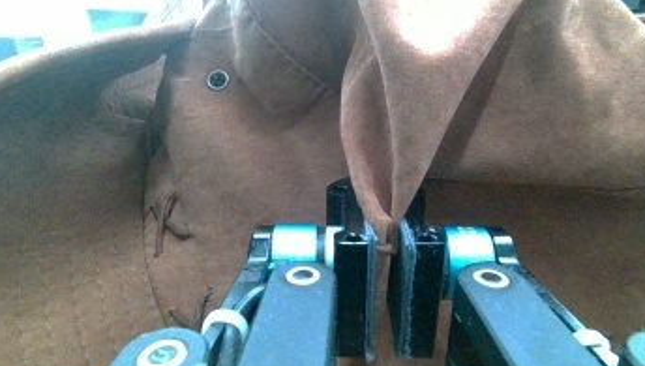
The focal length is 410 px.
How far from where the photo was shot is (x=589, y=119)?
5.26 inches

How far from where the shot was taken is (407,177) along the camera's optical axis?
0.100 metres

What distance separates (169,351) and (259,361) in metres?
0.013

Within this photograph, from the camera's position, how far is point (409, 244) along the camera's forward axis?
85 millimetres

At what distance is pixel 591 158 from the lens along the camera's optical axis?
0.140 m

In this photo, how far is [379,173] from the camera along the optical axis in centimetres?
11.2

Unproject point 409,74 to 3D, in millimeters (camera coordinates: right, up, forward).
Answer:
(21, 26, 98)

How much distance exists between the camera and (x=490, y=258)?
0.265 ft

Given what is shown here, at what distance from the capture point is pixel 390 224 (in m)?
0.099

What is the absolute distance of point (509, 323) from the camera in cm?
6.1

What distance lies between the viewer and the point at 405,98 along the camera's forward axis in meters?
0.098

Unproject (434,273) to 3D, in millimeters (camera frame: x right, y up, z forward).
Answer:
(23, -19, 84)

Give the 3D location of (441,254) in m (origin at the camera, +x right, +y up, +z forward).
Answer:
(0.025, -0.015, 0.083)
